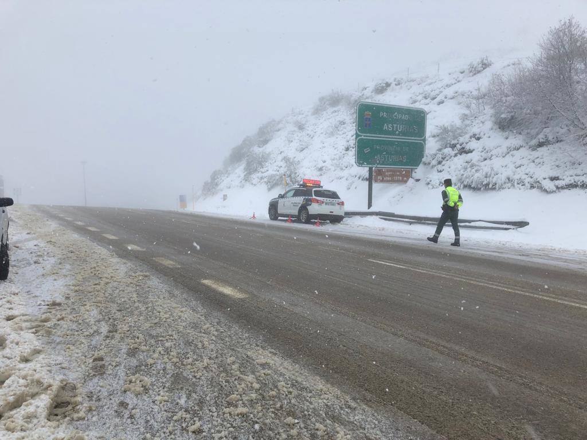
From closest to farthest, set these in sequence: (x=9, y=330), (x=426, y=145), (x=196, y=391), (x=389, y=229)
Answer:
(x=196, y=391)
(x=9, y=330)
(x=389, y=229)
(x=426, y=145)

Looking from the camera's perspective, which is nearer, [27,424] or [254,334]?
[27,424]

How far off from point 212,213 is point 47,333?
23.7 meters

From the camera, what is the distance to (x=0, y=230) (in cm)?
538

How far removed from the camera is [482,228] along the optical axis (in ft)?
47.0

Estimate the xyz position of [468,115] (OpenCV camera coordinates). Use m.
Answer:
(11.07, -6.63, 24.33)

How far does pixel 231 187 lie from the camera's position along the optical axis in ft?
141

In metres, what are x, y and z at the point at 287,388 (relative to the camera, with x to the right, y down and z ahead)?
(-0.04, 1.19, 2.70)

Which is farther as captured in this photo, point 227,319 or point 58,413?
point 227,319

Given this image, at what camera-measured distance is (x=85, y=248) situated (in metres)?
8.67

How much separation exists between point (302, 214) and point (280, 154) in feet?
80.6

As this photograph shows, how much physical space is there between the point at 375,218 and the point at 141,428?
1718 cm

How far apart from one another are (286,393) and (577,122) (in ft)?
61.4

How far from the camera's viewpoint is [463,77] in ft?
101

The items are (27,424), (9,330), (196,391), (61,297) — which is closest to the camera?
(27,424)

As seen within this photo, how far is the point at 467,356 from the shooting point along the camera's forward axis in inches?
131

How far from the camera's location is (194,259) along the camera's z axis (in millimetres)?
7633

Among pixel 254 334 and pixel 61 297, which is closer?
pixel 254 334

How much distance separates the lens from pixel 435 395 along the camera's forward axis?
266 cm

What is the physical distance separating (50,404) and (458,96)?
30.8m

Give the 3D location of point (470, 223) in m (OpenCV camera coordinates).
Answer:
(6.78, 0.12, 14.70)

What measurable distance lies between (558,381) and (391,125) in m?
18.2

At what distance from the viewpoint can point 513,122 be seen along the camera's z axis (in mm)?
20562
